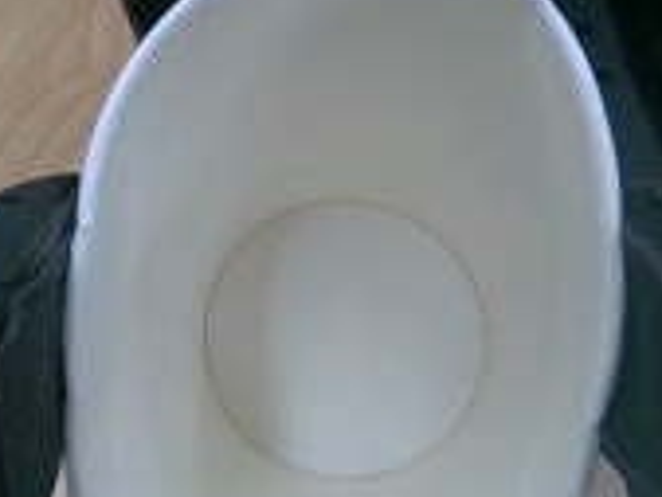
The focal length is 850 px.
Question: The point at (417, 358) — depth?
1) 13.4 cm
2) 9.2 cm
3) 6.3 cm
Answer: 1) 13.4 cm

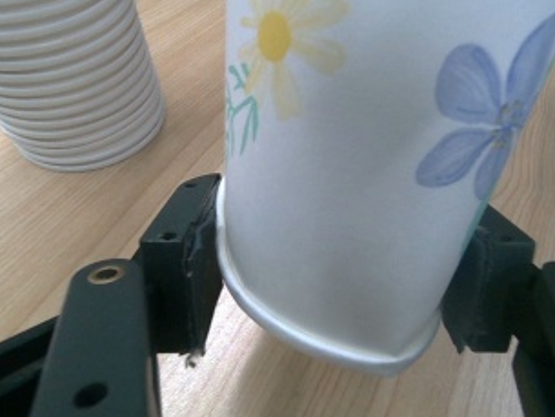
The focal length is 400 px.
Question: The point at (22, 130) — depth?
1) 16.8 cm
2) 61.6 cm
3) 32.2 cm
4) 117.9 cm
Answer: 1) 16.8 cm

